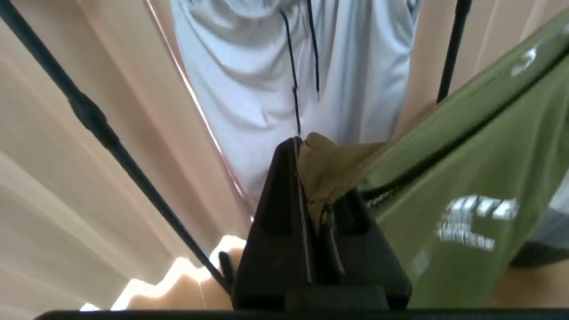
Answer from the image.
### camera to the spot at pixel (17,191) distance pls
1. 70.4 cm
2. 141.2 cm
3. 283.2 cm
1

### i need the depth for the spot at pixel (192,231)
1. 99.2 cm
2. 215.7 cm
1

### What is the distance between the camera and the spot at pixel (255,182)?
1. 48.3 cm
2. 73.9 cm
2

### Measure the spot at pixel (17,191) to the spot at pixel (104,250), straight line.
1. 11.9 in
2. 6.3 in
1

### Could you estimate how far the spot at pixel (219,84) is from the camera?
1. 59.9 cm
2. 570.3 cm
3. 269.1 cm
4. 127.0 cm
1

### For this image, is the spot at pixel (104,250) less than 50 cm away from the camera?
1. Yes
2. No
2

